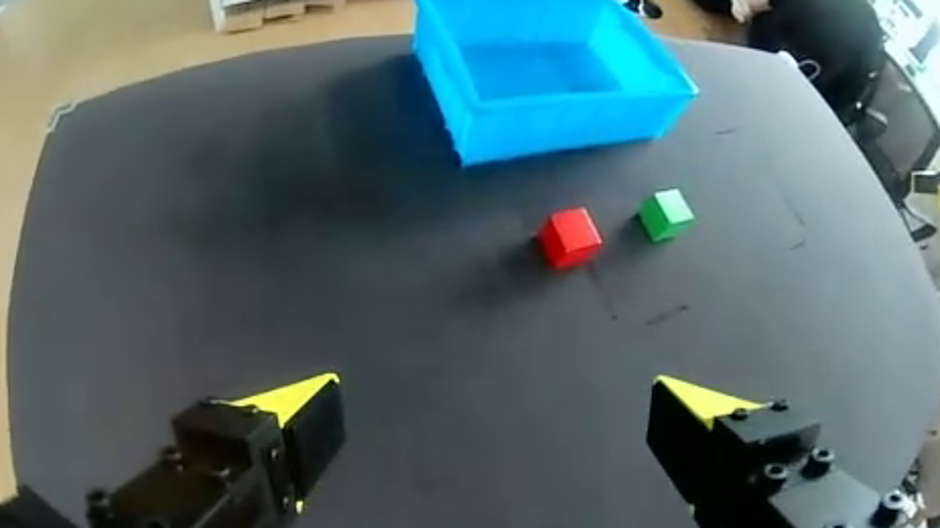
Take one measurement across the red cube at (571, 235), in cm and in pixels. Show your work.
Real span ≈ 3.8 cm
Edges: (544, 249), (593, 225)
Span in pixels = √((593 − 544)² + (249 − 225)²) = 55 px
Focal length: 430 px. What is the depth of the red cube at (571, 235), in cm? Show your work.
Distance = focal length × real span / span in pixels = 430 × 3.8 / 55 = 29.7 cm
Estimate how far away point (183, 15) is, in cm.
136.7
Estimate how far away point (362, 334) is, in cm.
25.2
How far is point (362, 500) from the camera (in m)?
0.200
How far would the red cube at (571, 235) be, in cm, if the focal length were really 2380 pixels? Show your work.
Distance = focal length × real span / span in pixels = 2380 × 3.8 / 55 = 164.4 cm
